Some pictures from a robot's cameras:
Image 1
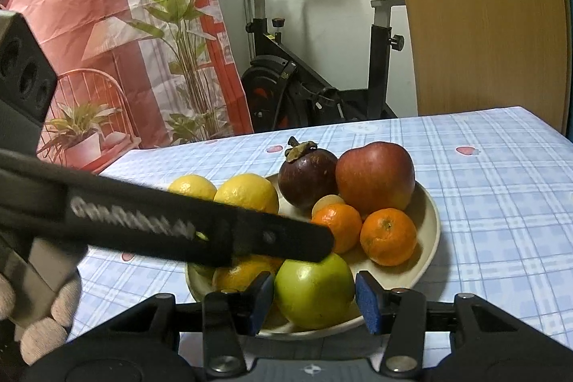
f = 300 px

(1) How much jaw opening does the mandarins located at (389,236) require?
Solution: around 1.5 inches
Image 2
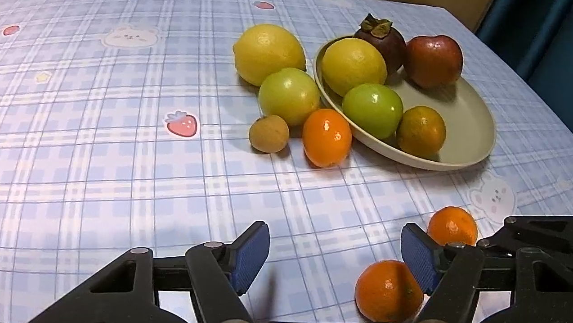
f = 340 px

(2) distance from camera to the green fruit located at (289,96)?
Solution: around 9.6 inches
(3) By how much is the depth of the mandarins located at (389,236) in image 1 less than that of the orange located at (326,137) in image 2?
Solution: 1.9 inches
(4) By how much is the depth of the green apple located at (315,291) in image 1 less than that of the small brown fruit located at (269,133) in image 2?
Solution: 3.9 inches
